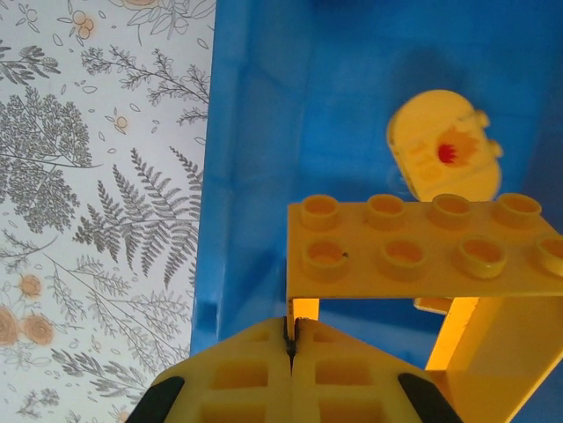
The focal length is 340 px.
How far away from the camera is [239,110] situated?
0.353ft

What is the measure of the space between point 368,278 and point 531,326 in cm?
5.8

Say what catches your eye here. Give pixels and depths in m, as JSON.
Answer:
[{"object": "blue bin", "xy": [264, 106], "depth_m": 0.131}]

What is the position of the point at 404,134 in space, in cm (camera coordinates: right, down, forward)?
(5.8, -3.8, 16.6)

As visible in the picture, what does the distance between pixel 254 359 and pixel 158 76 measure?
0.677ft

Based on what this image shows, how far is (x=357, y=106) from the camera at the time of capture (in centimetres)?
19.8

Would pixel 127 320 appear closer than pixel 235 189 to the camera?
No

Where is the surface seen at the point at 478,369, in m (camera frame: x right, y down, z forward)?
(0.067, 0.054, 0.116)

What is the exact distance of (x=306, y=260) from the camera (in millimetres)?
71

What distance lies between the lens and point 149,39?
0.218 meters

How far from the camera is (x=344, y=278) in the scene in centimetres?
7.2

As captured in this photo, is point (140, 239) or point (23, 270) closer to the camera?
point (140, 239)

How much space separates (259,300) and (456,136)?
0.410 feet

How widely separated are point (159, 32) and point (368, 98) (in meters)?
0.138

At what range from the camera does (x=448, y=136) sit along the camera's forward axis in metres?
0.161

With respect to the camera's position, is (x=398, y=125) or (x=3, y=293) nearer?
(x=398, y=125)

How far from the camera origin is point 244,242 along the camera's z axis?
0.432 ft

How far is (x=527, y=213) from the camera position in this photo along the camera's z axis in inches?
3.24
